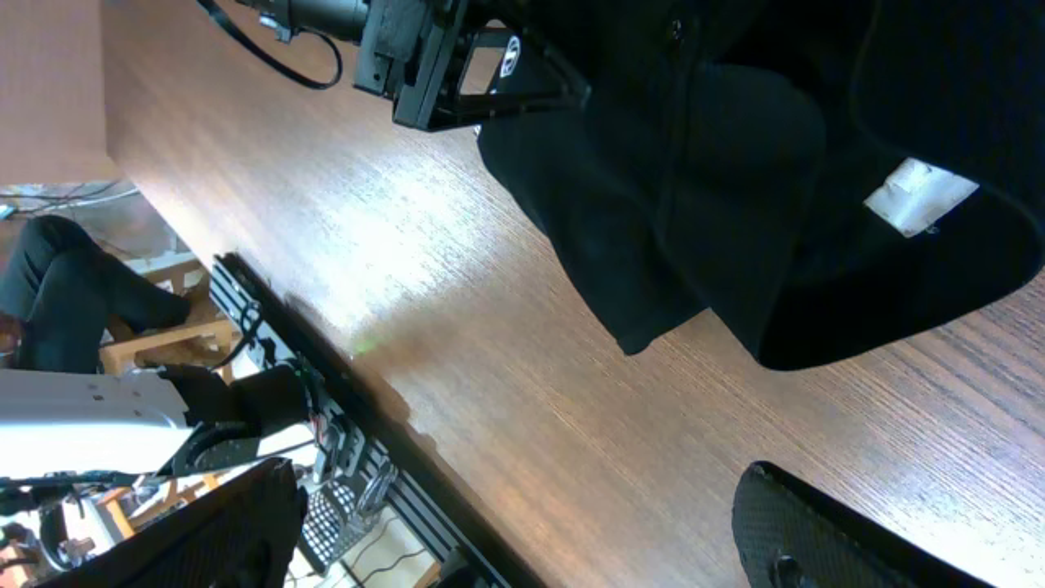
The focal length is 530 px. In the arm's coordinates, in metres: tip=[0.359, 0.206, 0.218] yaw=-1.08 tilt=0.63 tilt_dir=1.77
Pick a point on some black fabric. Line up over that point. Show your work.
Black fabric: at (694, 187)
Where the gripper would land: (757, 283)
Offset right in the picture: about -0.032 m
Offset up in the picture: about 0.043 m
Picture right, in the arm's axes = (cos(yaw), sin(yaw)) = (cos(-1.08), sin(-1.08)) = (0.471, -0.882)
Picture up, in the arm's axes = (-sin(yaw), cos(yaw)) = (0.882, 0.471)
Move = offset right * picture right + offset up * picture up = -0.032 * (0.471, -0.882) + 0.043 * (0.882, 0.471) = (0.023, 0.048) m
Target = tip + move = (0.359, 0.206) + (0.023, 0.048) = (0.382, 0.254) m
Length of the move = sqrt(0.023^2 + 0.048^2) = 0.053 m
Lined up before the move (within 0.02 m)? 0.053 >= 0.02, so no
